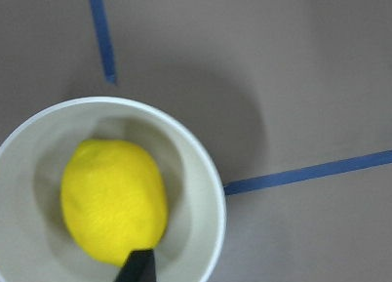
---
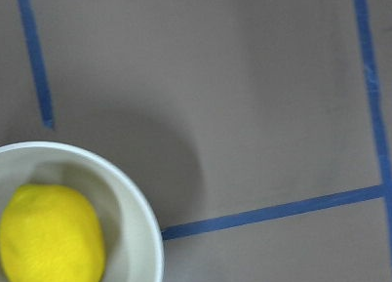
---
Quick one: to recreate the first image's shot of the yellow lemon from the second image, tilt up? No
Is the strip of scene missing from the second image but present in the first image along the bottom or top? Bottom
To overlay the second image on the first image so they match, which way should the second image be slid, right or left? Right
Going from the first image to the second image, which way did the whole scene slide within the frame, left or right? Left
